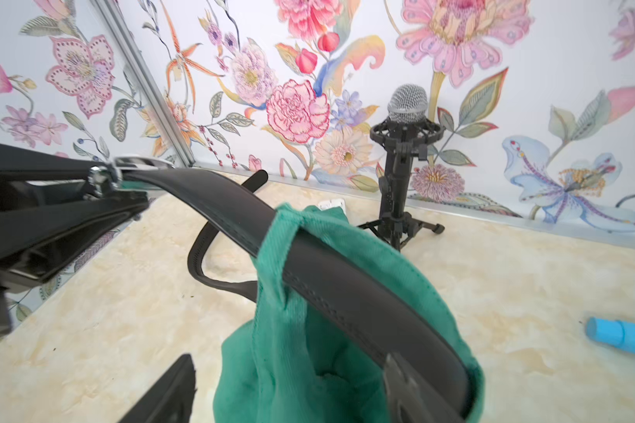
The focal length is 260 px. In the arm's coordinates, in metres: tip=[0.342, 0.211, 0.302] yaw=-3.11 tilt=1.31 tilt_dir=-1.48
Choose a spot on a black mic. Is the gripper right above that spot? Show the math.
Black mic: pixel (406, 105)
Where the gripper would land: below the picture
Error right in the picture: about 0.145 m
Error up in the picture: about 0.317 m
Picture right, in the arm's axes = (cos(yaw), sin(yaw)) = (cos(-3.11), sin(-3.11)) = (-1.000, -0.032)
Picture up, in the arm's axes = (-sin(yaw), cos(yaw)) = (0.032, -1.000)
Move = error right * picture right + error up * picture up = 0.145 * (-1.000, -0.032) + 0.317 * (0.032, -1.000) = (-0.135, -0.322) m
Goal = tip + move = (0.342, 0.211) + (-0.135, -0.322) = (0.207, -0.111) m
Length of the move = sqrt((-0.135)^2 + (-0.322)^2) = 0.349 m
Lined up (within 0.02 m)? 0.349 >= 0.02, so no
